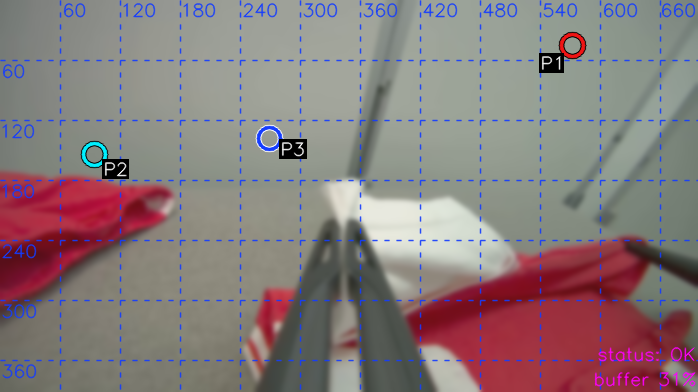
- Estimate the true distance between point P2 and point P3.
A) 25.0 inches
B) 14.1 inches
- B)
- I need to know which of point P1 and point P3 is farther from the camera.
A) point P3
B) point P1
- B)
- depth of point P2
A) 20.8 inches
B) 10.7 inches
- A)
